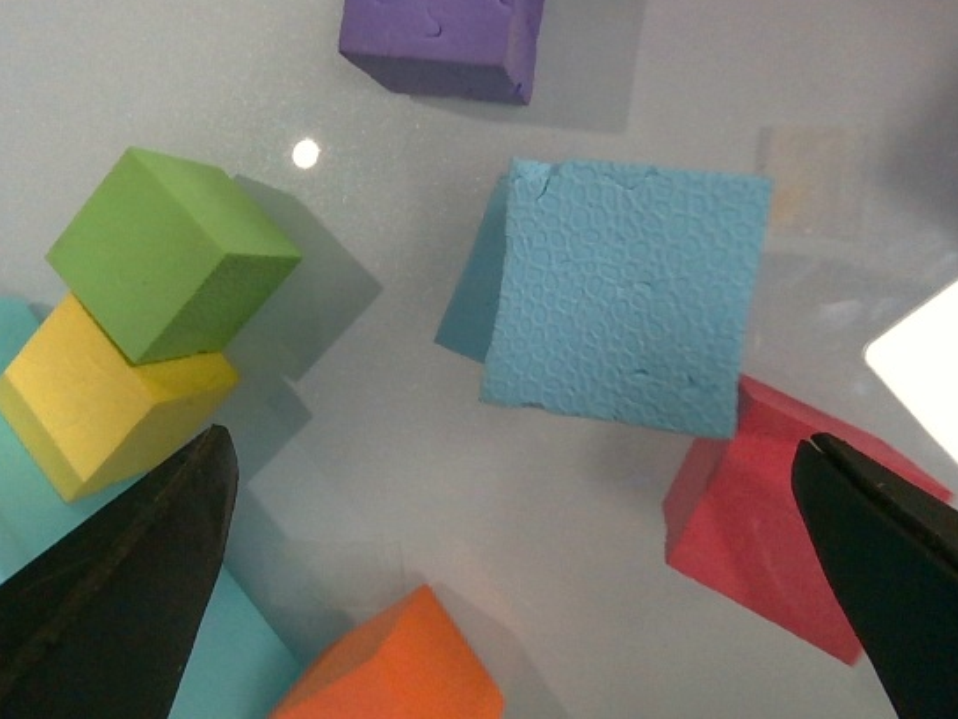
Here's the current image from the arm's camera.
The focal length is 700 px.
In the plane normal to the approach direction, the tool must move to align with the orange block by 2 cm left and 17 cm down.
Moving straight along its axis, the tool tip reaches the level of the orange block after 8 cm.
